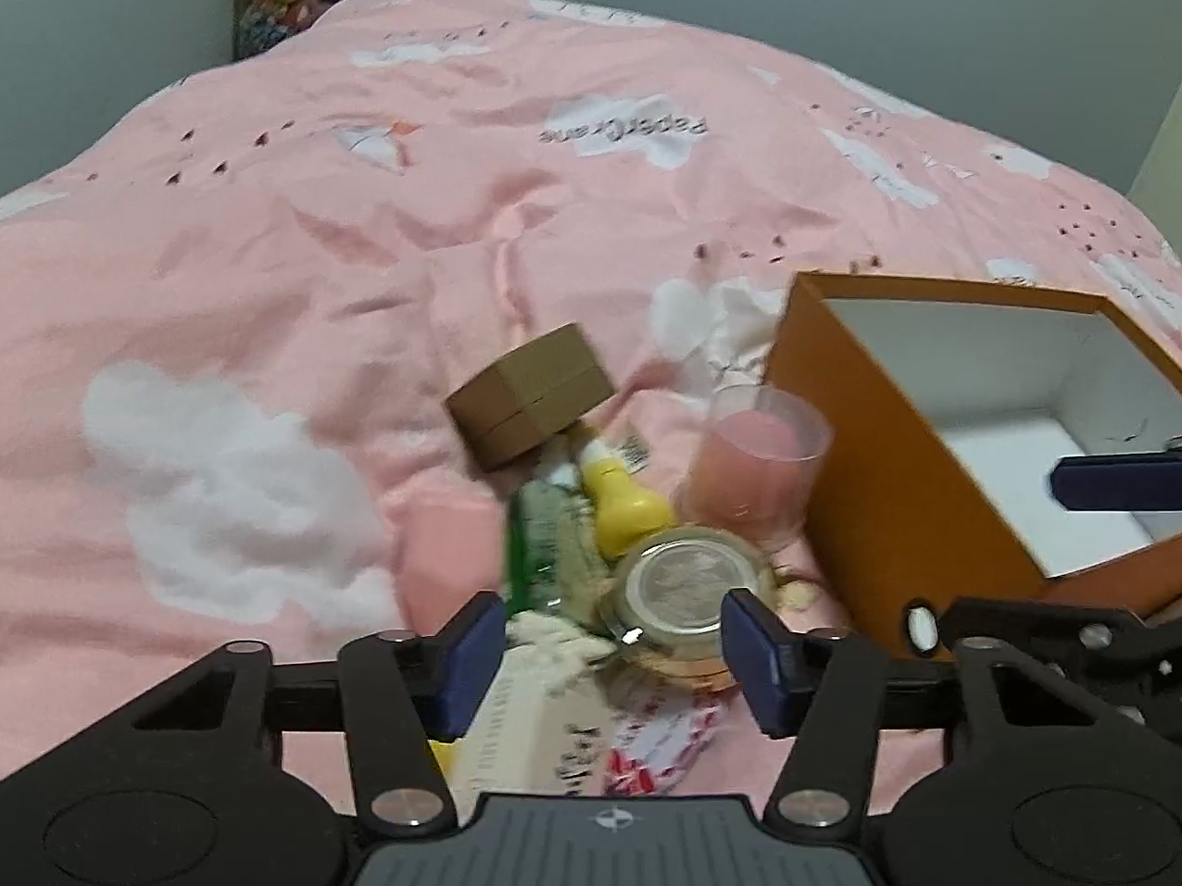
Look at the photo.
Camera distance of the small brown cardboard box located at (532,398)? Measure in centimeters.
Looks like 31.3 cm.

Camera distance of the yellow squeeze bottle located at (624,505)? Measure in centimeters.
Looks like 31.0 cm.

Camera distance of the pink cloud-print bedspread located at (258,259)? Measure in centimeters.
Looks like 29.6 cm.

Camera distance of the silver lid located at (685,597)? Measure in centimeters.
Looks like 27.1 cm.

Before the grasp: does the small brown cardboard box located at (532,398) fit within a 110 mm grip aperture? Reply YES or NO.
YES

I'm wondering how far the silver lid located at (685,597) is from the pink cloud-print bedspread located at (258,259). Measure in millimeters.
~253 mm

